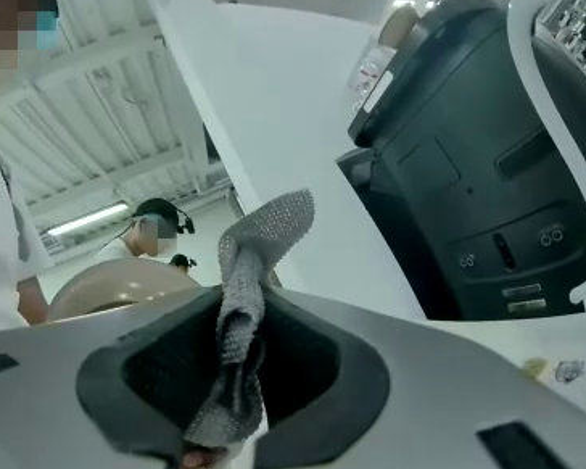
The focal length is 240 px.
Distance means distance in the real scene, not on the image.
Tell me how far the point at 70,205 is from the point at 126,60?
1970 millimetres

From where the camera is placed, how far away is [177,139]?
2.426 metres

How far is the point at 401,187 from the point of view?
699 millimetres

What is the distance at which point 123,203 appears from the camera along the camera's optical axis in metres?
2.560

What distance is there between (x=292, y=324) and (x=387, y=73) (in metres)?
0.555

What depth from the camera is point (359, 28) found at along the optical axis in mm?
2227

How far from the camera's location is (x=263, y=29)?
183.0 cm

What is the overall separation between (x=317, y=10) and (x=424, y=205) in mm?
4701

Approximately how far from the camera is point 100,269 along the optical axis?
0.113 metres

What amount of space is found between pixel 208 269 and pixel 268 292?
132.65 inches

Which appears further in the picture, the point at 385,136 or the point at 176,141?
the point at 176,141

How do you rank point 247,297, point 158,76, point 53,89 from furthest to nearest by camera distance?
point 158,76 → point 53,89 → point 247,297

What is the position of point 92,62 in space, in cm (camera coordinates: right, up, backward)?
(-129.4, 107.7, -96.8)

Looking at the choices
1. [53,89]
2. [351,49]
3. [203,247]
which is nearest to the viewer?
[53,89]

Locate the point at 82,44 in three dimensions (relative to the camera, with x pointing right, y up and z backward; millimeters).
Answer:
(-1400, 1229, -909)

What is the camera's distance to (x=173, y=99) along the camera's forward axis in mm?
1748

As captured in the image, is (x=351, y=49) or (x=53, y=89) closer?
(x=53, y=89)

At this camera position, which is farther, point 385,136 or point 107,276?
point 385,136

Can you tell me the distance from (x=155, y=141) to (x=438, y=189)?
2.673 meters

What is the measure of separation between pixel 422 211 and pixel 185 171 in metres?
3.007

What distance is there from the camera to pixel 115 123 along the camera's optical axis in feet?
5.577

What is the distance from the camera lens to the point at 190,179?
319.0cm

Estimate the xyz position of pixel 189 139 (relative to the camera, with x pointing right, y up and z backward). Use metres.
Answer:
(-1.085, 0.980, -2.254)
